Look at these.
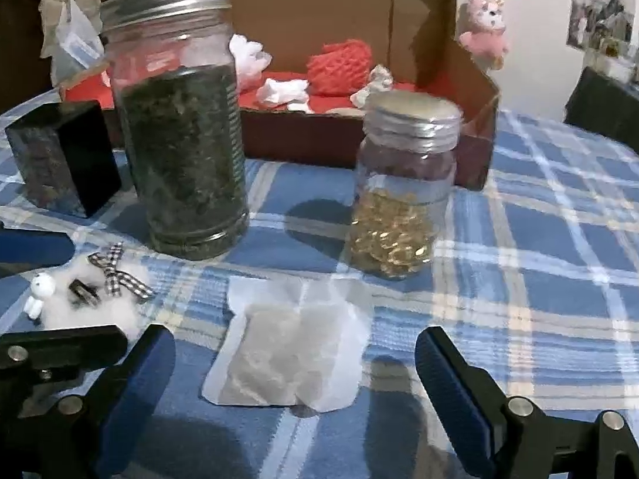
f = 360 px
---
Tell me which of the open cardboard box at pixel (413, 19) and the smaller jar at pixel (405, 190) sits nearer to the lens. the smaller jar
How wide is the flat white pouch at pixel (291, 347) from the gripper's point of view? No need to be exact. 6 cm
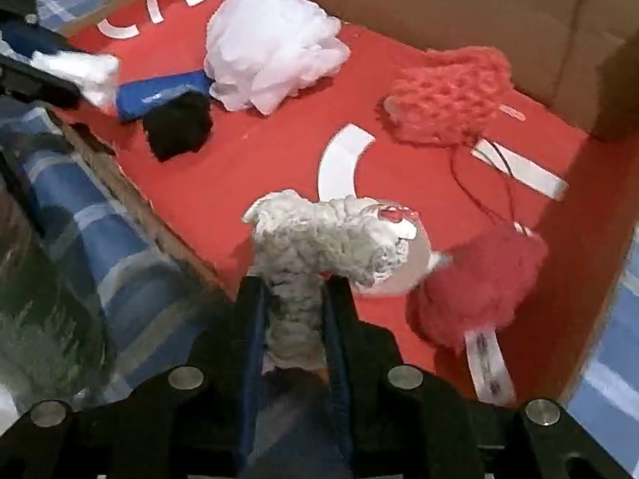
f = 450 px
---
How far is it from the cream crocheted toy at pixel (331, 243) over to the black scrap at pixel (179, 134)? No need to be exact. 17 cm
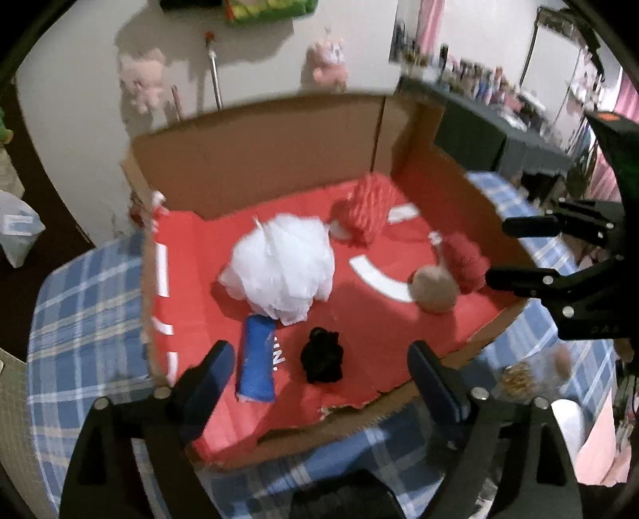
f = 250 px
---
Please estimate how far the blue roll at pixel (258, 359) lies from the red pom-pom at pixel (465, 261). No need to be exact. 24 cm
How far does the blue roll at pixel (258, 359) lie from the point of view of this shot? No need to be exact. 19 cm
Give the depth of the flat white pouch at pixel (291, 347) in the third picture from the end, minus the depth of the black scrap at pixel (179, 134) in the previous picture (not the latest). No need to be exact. -13 cm
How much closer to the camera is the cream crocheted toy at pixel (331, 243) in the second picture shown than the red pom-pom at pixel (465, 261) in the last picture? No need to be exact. 12 cm
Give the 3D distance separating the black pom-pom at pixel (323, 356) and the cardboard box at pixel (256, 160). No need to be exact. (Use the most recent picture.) 21 cm
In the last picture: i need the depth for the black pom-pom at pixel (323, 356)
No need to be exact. 18 cm
